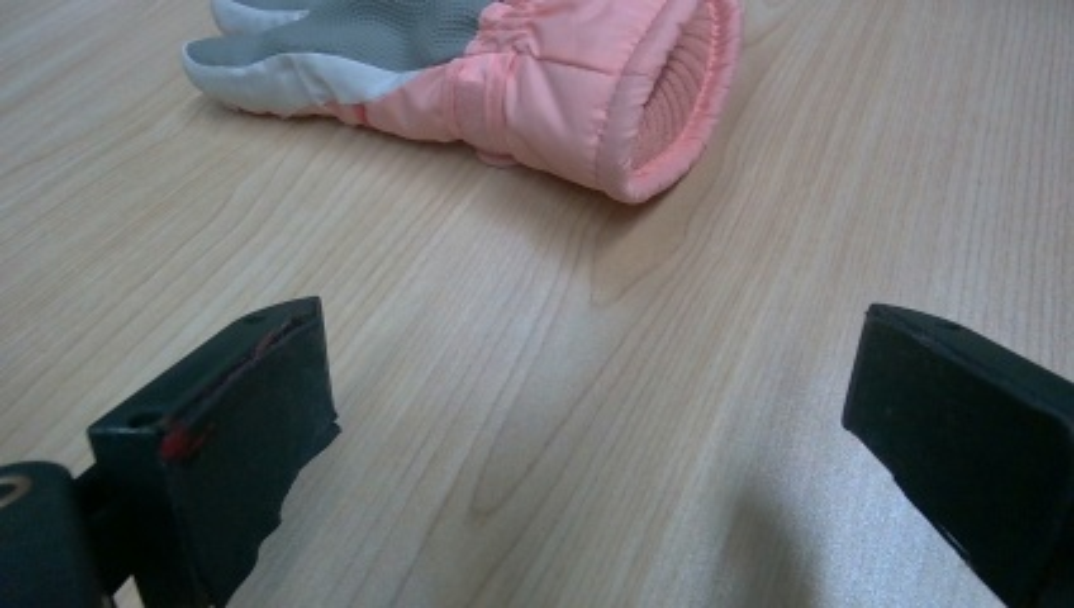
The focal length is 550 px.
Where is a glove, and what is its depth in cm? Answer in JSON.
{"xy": [576, 84], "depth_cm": 13.8}
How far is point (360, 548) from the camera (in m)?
0.114
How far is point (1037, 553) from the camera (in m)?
0.062
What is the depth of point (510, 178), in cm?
17.5
